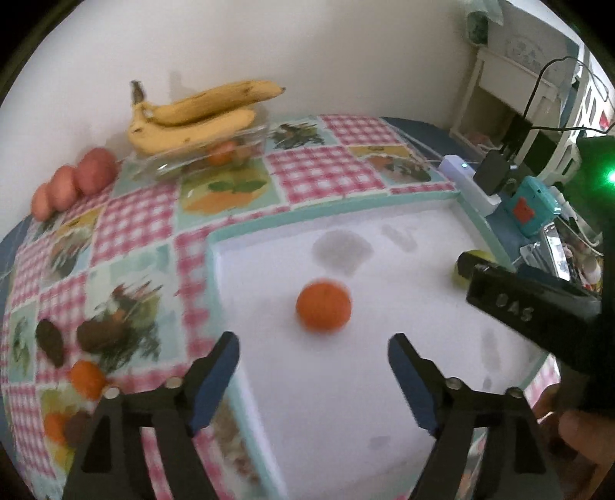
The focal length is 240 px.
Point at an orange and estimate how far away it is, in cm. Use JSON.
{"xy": [323, 304], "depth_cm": 15.1}
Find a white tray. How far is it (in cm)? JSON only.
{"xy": [327, 424], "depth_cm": 13.9}
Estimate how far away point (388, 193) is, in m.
0.26
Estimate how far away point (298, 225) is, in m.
0.21
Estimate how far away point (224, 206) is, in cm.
22.8
